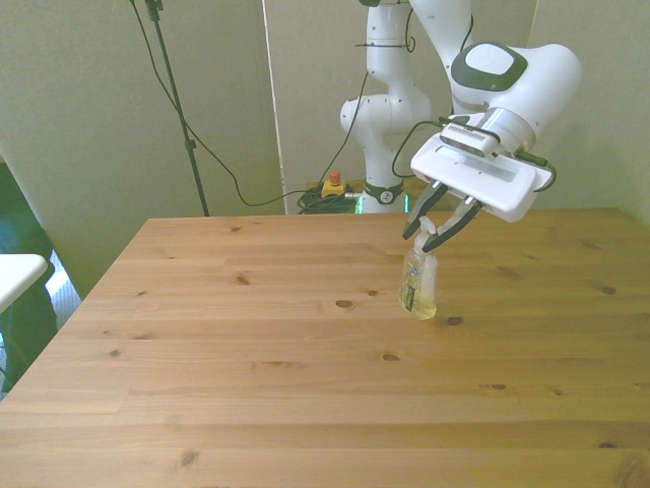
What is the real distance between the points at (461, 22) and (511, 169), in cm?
34.4
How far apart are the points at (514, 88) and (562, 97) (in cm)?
6.4
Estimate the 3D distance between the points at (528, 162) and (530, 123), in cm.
5.4
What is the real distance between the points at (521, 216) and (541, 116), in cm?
15.0
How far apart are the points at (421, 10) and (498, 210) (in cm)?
41.3
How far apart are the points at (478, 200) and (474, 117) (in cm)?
13.3
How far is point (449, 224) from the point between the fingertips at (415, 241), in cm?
5.7
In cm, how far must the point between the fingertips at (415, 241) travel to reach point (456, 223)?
6.4
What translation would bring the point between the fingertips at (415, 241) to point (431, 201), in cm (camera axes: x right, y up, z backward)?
2.4, 6.0, -0.5
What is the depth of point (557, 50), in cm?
56.1
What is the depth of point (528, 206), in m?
0.53
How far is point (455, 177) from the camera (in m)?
0.59
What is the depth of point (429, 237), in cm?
57.5
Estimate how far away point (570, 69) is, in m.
0.55
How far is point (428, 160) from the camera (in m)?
0.63
